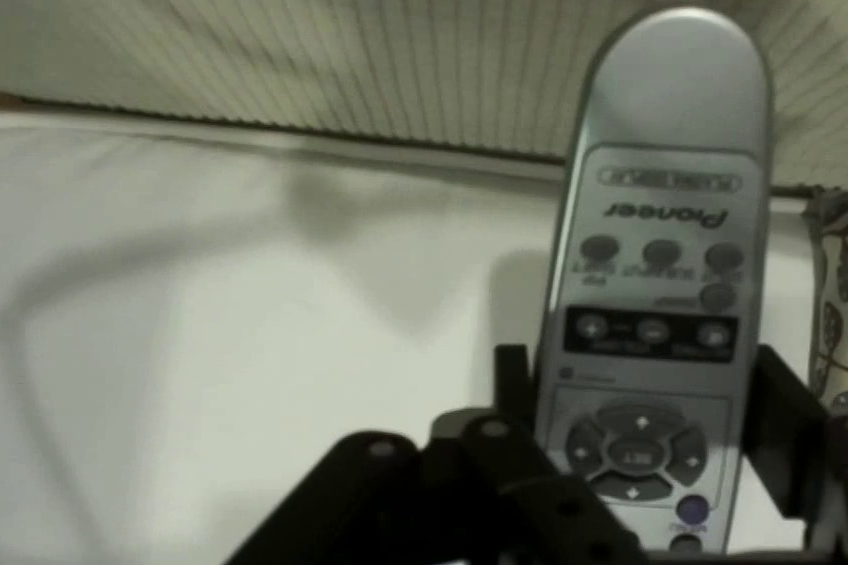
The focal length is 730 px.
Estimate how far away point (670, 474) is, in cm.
15.4
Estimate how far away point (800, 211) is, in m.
0.286
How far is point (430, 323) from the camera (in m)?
0.272
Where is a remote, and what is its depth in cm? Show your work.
Pixel: (651, 323)
Endpoints: (552, 262), (761, 292)
Span in the image = √((761 − 552)² + (292 − 262)²) = 211 px
Real span ≈ 4.3 cm
Distance = focal length × real span ÷ span in the image = 730 × 4.3 ÷ 211 = 14.9 cm
